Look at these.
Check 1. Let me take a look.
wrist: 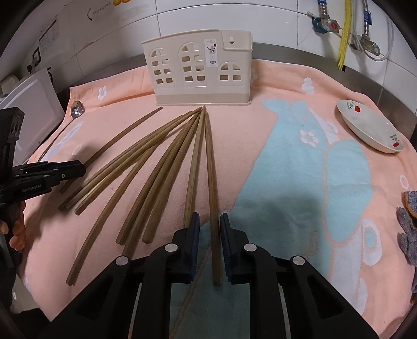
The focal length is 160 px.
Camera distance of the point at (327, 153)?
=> ~0.174 meters.
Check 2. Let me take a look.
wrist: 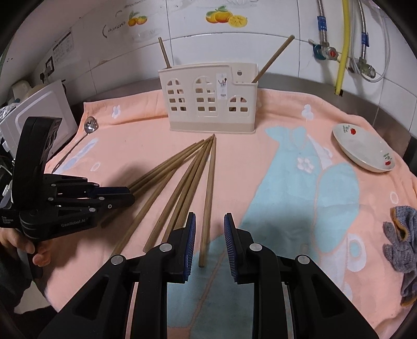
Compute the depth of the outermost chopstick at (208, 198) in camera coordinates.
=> ~0.204 meters.
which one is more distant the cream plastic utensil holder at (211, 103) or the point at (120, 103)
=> The point at (120, 103).
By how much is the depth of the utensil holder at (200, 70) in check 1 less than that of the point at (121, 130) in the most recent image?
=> 0.171 meters.
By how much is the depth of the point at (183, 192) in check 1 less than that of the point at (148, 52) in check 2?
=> 0.170 meters.
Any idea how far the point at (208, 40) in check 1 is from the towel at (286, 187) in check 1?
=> ~0.235 meters.
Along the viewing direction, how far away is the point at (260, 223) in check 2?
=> ~0.171 meters.
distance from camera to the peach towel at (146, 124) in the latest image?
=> ~0.393 meters.
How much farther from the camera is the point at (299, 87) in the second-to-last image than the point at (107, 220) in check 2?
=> 0.099 meters.
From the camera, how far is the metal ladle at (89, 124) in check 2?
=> ~0.428 meters.
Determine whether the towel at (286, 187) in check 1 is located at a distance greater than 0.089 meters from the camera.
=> Yes.
